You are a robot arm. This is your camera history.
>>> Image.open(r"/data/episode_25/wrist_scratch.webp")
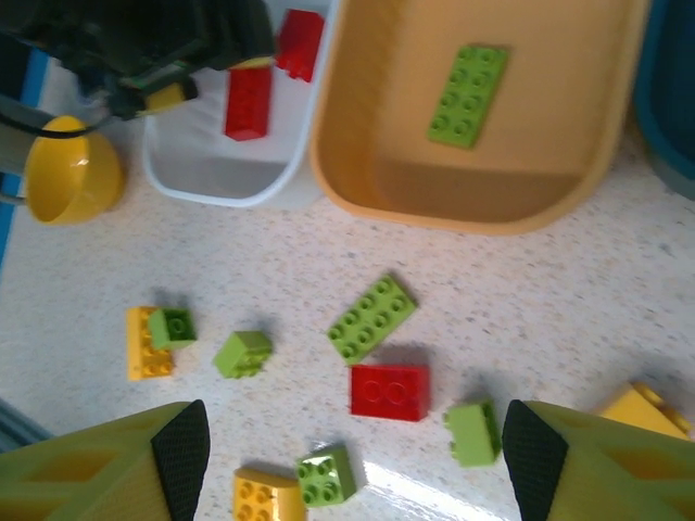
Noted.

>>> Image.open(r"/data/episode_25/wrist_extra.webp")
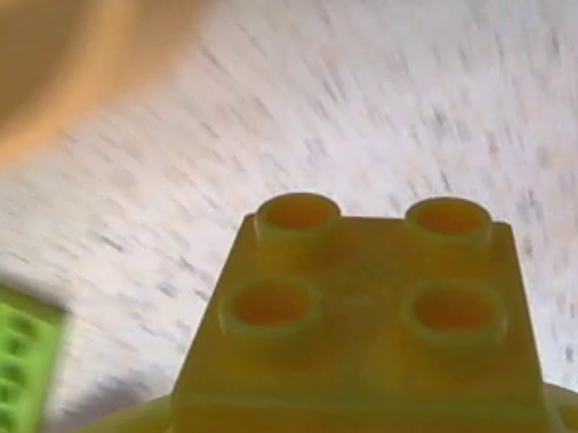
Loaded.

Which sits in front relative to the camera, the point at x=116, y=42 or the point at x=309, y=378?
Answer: Closer: the point at x=309, y=378
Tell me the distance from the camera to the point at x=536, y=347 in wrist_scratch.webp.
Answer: Roughly 24.8 cm.
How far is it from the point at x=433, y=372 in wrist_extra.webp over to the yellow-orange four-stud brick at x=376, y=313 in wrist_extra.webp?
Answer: Roughly 1.0 cm.
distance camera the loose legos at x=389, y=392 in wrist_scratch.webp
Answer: I'd estimate 26.5 cm.
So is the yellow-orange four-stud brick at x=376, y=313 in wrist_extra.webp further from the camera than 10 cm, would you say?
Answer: No
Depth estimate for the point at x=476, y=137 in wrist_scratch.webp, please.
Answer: The camera is 27.3 cm from the point at x=476, y=137 in wrist_scratch.webp.
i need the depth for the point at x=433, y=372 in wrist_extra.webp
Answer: 6.2 cm from the camera.
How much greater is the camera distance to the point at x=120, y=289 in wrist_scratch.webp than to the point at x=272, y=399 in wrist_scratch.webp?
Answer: 10.7 cm.
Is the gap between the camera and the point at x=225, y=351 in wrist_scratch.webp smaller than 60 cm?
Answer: Yes
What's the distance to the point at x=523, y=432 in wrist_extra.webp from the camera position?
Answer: 5.8 cm from the camera.
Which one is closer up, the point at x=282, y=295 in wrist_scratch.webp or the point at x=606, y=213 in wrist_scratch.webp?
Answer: Pretty sure it's the point at x=606, y=213 in wrist_scratch.webp.
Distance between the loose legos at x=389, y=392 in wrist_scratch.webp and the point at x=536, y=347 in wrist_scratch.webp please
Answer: Close to 9.2 cm.
